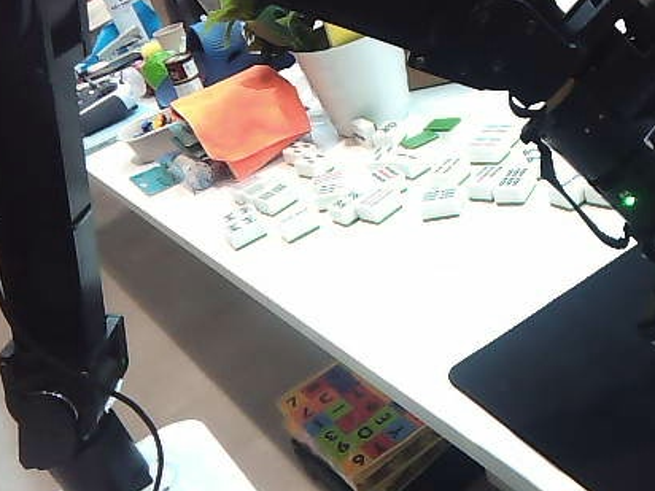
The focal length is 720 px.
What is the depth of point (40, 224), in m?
0.436
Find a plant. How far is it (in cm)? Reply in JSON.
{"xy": [272, 27], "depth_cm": 96.0}
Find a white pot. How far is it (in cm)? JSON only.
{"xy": [356, 77], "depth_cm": 98.6}
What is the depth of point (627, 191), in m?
0.401
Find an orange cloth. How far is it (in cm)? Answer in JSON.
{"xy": [244, 116], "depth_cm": 102.2}
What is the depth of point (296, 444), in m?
1.518
